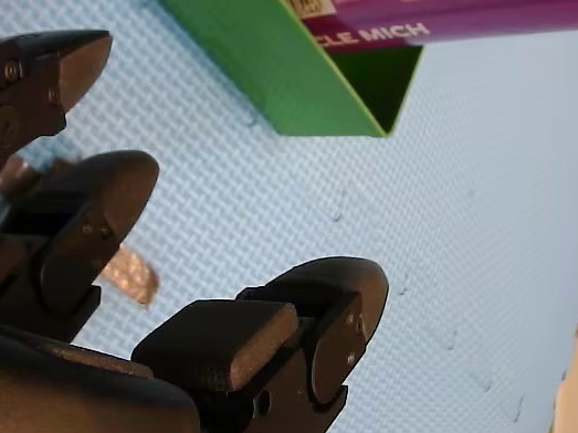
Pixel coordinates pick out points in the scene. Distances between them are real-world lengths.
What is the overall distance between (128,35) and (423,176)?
0.151 metres

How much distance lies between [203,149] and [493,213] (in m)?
0.181

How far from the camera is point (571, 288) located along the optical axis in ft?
1.490

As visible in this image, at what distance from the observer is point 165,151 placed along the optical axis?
0.229 metres

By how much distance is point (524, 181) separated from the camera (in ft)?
1.297

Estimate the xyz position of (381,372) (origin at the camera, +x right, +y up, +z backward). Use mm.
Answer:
(37, -63, -309)

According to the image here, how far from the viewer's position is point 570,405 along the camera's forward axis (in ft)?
3.565

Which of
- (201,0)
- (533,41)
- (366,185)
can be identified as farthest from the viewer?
(533,41)

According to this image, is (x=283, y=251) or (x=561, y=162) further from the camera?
(x=561, y=162)

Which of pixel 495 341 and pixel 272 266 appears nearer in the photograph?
pixel 272 266

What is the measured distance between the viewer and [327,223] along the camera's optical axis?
28.1cm

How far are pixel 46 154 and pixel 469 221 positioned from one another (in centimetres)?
21.2

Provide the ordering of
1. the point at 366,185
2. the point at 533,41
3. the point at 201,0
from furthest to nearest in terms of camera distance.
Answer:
1. the point at 533,41
2. the point at 366,185
3. the point at 201,0

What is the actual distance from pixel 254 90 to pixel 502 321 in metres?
0.204

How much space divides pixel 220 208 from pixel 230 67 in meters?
0.043

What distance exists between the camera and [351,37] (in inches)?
8.47

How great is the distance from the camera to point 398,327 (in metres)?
0.317

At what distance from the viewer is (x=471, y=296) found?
0.359m

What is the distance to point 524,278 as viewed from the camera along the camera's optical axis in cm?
40.1

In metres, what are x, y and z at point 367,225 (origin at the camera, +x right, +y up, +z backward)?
(0.029, -0.004, -0.299)

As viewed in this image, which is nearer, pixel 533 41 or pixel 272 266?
pixel 272 266

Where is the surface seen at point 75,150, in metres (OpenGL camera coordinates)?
(-0.057, 0.017, -0.208)
